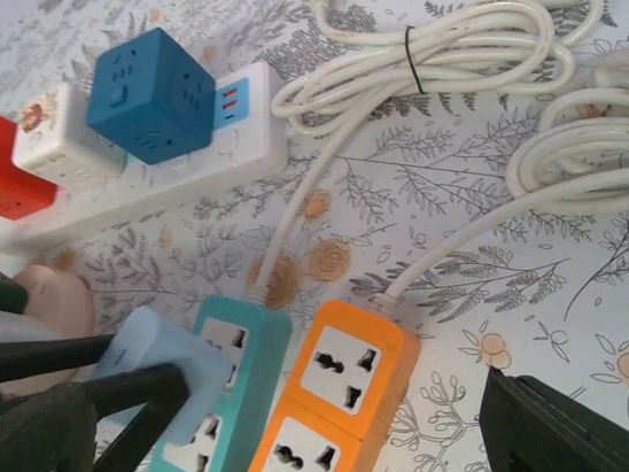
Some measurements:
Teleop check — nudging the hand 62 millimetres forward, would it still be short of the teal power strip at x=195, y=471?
Yep.
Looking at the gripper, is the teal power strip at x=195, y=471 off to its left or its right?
left
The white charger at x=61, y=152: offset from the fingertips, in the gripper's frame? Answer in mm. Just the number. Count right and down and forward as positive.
(-165, 23, 254)
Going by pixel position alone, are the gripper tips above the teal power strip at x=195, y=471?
Yep.
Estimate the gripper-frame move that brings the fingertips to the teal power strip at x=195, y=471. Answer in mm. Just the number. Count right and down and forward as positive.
(-55, 158, 112)
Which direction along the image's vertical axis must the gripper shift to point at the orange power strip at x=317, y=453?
down
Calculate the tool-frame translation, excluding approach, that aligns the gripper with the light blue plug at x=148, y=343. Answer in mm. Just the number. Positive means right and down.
(-56, 45)
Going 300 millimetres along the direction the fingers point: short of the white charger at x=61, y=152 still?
Nope.
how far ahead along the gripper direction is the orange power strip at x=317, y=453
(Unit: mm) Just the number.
96
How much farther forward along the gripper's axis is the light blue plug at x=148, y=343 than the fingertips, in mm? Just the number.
76
